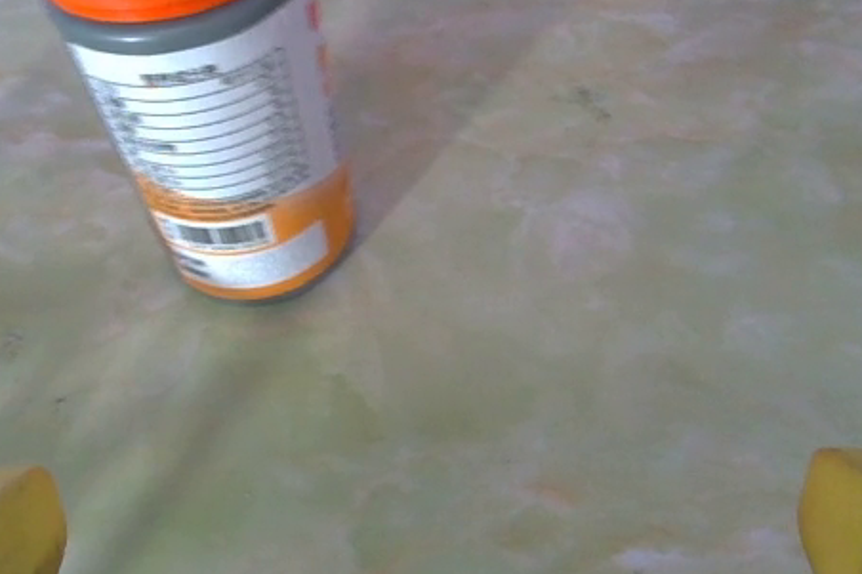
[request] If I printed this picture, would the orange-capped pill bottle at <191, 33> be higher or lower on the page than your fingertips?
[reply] In the picture, the orange-capped pill bottle at <191, 33> appears higher than the fingertips.
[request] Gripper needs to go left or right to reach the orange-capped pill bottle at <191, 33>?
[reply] In this image, the orange-capped pill bottle at <191, 33> sits on the gripper's left.
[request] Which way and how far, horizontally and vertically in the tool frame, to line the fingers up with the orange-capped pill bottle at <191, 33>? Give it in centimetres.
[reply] To center the orange-capped pill bottle at <191, 33> on the tool axis, the gripper moves 4.2 cm left and 4.4 cm up.
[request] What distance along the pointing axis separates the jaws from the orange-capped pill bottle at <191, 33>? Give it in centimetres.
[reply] Moving straight along its axis, the tool tip reaches the level of the orange-capped pill bottle at <191, 33> after 6.5 cm.
